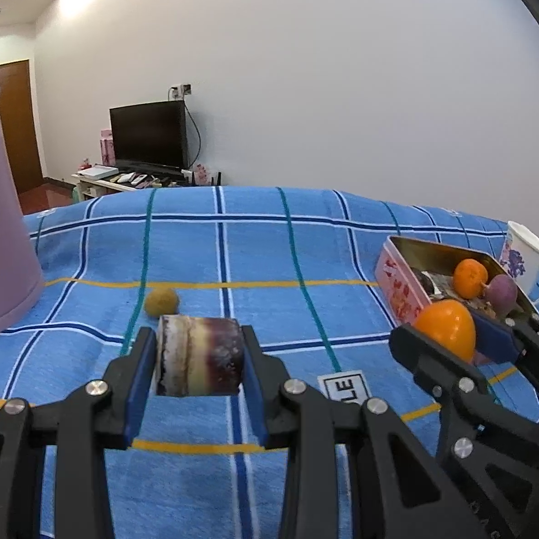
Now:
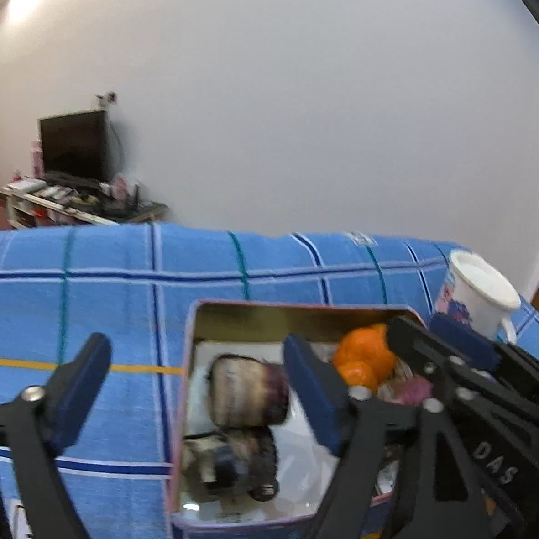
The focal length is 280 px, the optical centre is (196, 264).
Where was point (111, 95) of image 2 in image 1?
[186, 86]
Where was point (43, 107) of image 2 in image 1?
[108, 98]
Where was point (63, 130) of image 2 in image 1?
[137, 119]
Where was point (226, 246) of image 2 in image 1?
[383, 208]
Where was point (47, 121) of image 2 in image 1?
[118, 111]
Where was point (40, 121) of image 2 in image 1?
[111, 111]
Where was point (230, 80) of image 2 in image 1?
[305, 76]
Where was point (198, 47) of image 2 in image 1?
[272, 44]
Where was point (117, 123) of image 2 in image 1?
[194, 113]
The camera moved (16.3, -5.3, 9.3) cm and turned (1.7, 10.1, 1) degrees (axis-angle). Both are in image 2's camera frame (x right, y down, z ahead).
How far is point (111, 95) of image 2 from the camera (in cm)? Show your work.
Same point in image 1: (186, 86)
Lens distortion: too large to triangulate
Estimated depth ~ 141.9 cm
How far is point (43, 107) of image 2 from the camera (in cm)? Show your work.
Same point in image 1: (108, 98)
Lens distortion: too large to triangulate
Estimated depth ~ 182.4 cm
